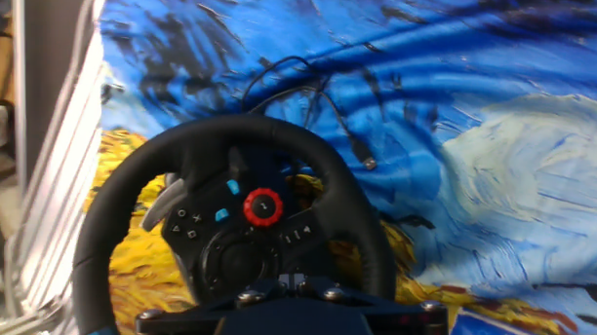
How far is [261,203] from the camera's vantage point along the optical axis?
401 mm

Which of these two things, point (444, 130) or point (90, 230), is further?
point (444, 130)

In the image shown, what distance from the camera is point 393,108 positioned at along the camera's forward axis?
46.7 cm

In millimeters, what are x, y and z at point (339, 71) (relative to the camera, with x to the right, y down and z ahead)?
(46, -107, 489)

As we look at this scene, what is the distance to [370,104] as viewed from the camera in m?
0.479

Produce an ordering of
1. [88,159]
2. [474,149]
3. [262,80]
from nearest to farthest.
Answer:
[474,149] < [262,80] < [88,159]

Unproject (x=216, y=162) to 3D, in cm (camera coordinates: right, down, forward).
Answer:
(-7.5, -0.5, 40.1)

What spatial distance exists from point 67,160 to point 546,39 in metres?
0.740

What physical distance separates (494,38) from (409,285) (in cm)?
26.7

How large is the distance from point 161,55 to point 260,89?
0.625 ft

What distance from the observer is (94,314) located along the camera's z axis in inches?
13.89

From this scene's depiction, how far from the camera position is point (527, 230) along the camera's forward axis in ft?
1.387

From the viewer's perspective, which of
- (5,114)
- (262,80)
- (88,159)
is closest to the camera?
(262,80)

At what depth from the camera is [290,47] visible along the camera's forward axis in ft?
1.704

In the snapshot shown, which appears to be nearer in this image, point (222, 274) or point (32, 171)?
point (222, 274)

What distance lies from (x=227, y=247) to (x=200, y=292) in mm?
45

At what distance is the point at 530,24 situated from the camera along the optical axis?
1.273ft

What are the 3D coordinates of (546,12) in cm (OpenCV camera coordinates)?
(21.5, -13.5, 38.2)

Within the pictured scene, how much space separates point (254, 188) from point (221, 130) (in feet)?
0.204

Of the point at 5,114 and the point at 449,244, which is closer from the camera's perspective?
the point at 449,244

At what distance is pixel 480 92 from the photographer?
0.421 metres

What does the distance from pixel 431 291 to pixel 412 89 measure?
214mm

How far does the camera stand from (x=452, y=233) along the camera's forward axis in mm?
456
